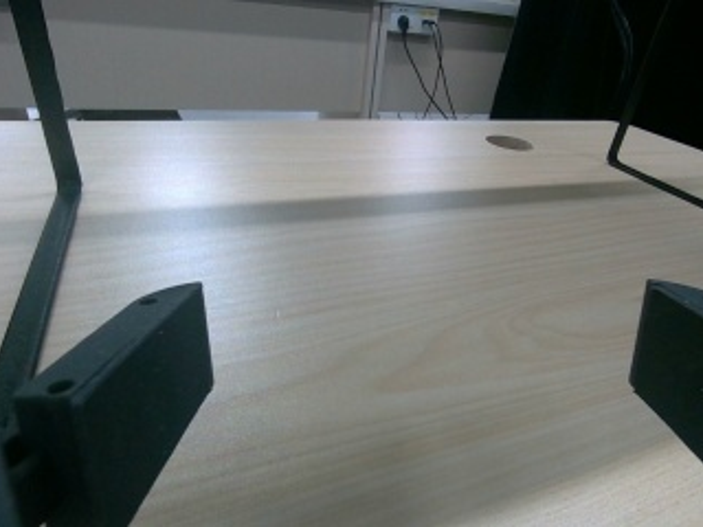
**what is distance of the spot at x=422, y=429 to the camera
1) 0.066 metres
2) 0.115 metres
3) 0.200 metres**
3) 0.200 metres

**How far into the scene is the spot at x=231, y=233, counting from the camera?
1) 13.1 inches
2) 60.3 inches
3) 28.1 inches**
1) 13.1 inches

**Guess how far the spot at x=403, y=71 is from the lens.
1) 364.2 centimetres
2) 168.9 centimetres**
2) 168.9 centimetres

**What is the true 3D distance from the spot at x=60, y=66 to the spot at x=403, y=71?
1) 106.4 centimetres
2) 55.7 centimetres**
1) 106.4 centimetres

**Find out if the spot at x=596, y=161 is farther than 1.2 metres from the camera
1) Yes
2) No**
2) No

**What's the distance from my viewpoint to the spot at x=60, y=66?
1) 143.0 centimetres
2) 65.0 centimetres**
1) 143.0 centimetres

